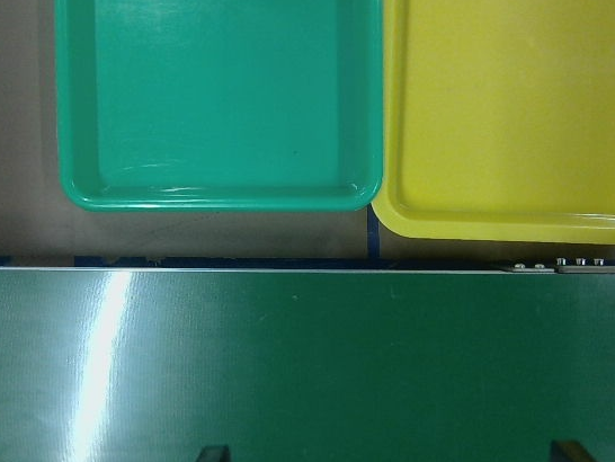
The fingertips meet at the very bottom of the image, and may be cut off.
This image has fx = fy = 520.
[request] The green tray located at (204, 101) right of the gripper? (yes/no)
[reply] No.
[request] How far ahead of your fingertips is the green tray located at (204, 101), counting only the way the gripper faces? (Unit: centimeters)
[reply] Around 27.9 centimeters.
